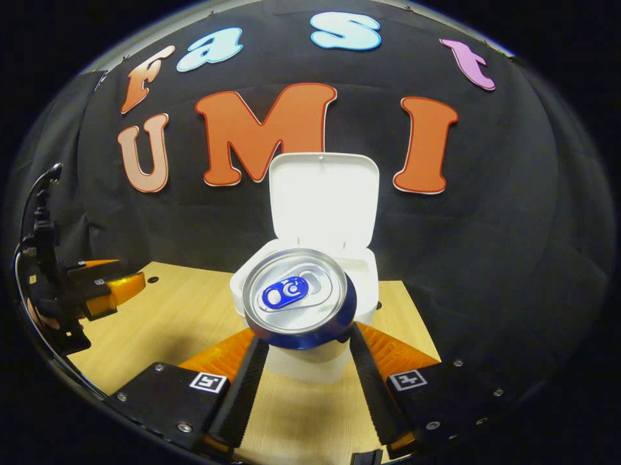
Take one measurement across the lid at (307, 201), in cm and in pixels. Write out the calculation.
Actual size ≈ 17.8 cm
Edge pixels: (270, 201), (377, 201)
Size in pixels = 377 - 270 = 107 px
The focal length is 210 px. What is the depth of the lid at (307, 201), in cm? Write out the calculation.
Distance from the camera = focal length * actual size / size in pixels = 210 * 17.8 / 107 = 34.9 cm
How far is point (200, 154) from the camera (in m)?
0.45
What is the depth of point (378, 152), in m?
0.42
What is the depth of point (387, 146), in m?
0.41
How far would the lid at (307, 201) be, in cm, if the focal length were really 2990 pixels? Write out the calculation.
Distance from the camera = focal length * actual size / size in pixels = 2990 * 17.8 / 107 = 497.4 cm
